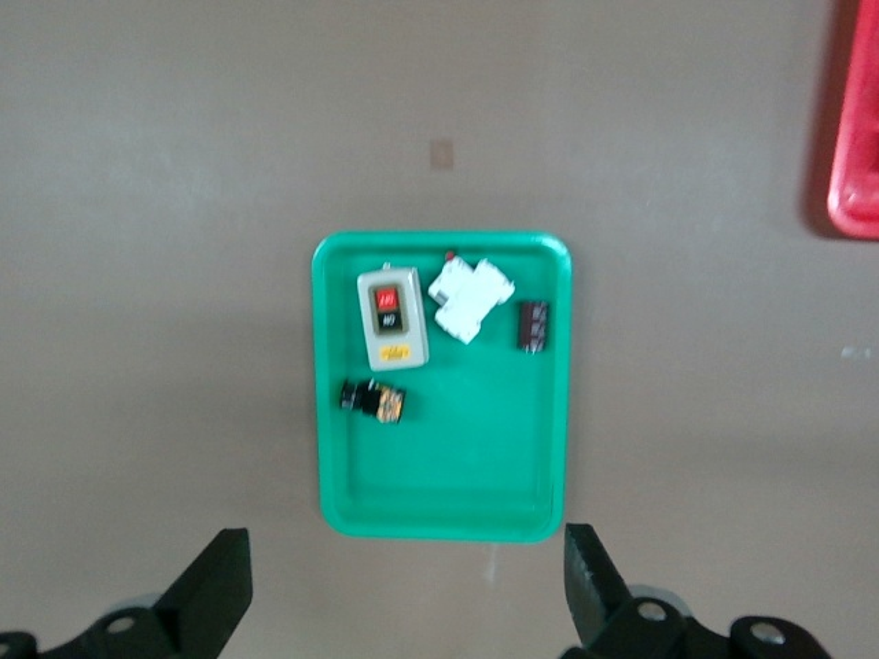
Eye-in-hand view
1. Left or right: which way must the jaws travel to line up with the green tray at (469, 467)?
right
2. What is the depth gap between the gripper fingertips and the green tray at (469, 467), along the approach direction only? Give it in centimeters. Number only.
42.1
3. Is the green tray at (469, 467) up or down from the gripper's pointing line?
down
